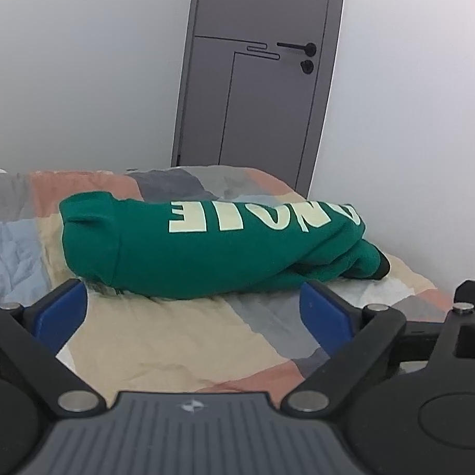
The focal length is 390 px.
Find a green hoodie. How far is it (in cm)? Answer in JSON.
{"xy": [173, 249], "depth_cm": 55.8}
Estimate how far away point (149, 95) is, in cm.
195.6
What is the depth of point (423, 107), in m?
0.98
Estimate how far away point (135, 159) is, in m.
2.06
